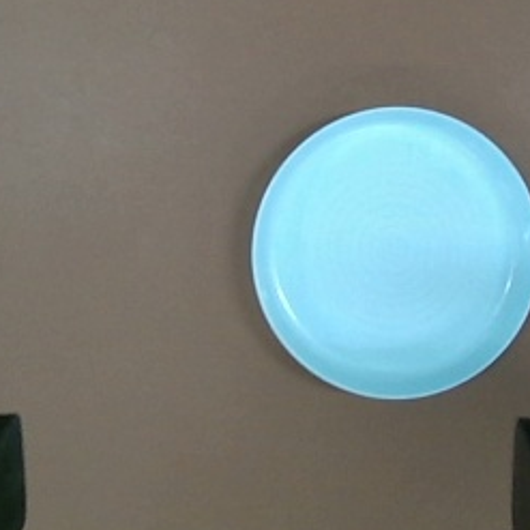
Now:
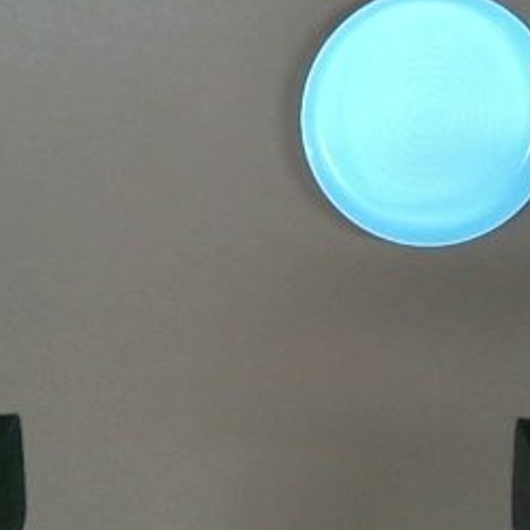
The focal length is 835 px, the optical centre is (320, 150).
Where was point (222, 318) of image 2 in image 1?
[163, 491]
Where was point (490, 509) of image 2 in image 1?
out of view
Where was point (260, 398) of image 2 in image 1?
out of view
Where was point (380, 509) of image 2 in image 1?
out of view
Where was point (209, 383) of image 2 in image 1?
out of view
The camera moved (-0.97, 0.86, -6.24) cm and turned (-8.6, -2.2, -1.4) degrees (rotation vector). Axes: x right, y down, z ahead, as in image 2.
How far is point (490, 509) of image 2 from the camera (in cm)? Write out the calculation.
Match in image 1: out of view, so can't triangulate
Depth: about 65.2 cm
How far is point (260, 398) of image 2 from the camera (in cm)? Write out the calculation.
Match in image 1: out of view, so can't triangulate
Depth: about 63.5 cm
